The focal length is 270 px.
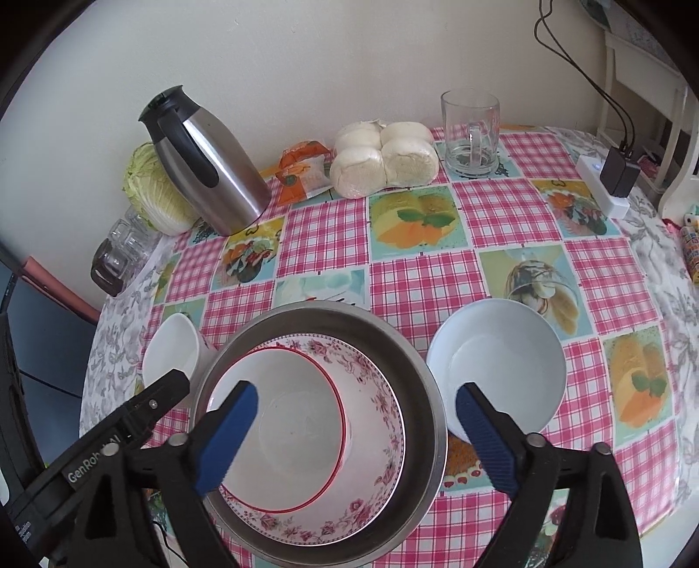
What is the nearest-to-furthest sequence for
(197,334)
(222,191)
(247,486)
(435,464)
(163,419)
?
(435,464) → (247,486) → (197,334) → (163,419) → (222,191)

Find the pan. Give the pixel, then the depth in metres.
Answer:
[420, 372], 0.180 metres

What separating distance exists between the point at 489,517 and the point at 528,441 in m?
0.17

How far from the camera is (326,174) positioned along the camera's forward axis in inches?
14.49

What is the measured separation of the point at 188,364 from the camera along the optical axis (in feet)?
1.04

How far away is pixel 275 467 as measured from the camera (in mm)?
202

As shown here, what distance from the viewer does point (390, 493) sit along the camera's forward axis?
0.478 feet

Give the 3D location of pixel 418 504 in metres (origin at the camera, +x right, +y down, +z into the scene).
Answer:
(0.041, 0.126, 0.135)

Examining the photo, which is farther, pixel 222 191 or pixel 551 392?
pixel 222 191

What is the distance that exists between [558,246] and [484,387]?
0.20m

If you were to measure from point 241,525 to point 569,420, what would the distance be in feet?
1.00

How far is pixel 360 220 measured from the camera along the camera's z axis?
1.092 feet

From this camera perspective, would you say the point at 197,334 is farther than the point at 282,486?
Yes

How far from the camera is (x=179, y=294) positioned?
0.39 m

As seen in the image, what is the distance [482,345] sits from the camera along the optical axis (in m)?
0.20

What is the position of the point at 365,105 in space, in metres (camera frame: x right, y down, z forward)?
(0.020, -0.380, 0.397)

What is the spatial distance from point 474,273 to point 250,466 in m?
0.29

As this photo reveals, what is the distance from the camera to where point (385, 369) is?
0.637 feet
